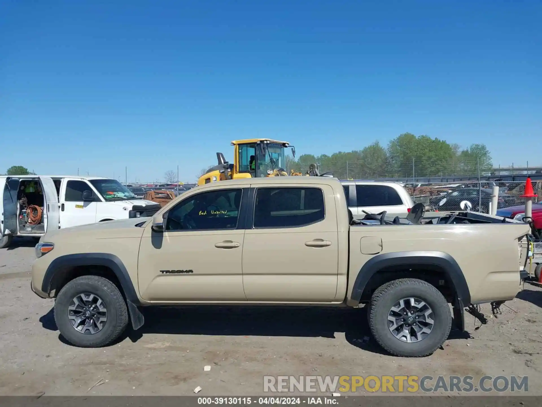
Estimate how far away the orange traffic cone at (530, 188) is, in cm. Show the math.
Endpoints: (528, 176), (528, 198)
Actual span: about 34.4 cm
Span in pixels = 198 - 176 = 22 px
Focal length: about 420 px
Depth = focal length * actual span / span in pixels = 420 * 34.4 / 22 = 656.7 cm
